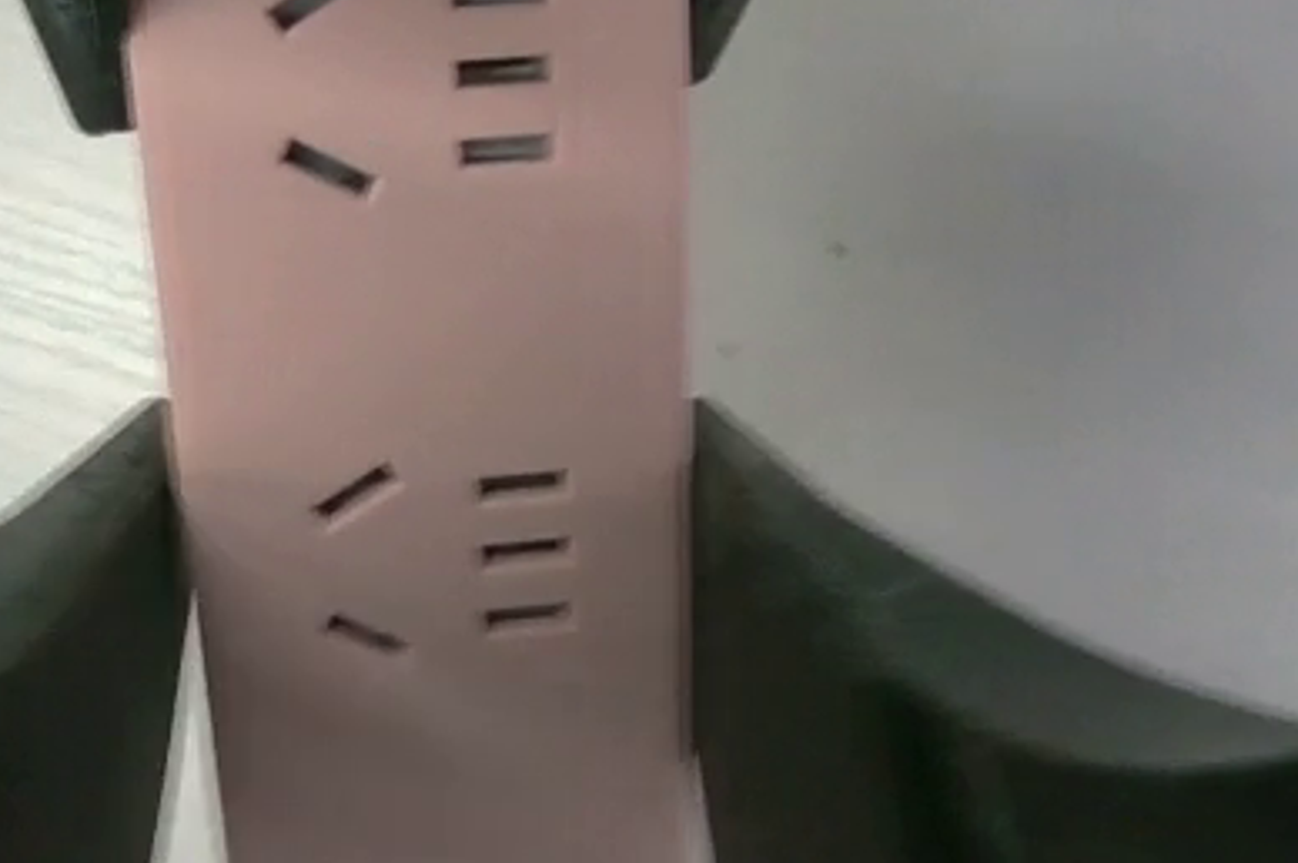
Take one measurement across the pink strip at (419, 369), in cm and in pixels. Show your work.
Real size ≈ 4.2 cm
Edge pixels: (173, 382), (684, 357)
Apparent size = √((684 - 173)² + (382 - 357)²) = 512 px
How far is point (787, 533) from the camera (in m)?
0.103
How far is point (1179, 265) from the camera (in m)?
0.193
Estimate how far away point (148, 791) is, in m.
0.114
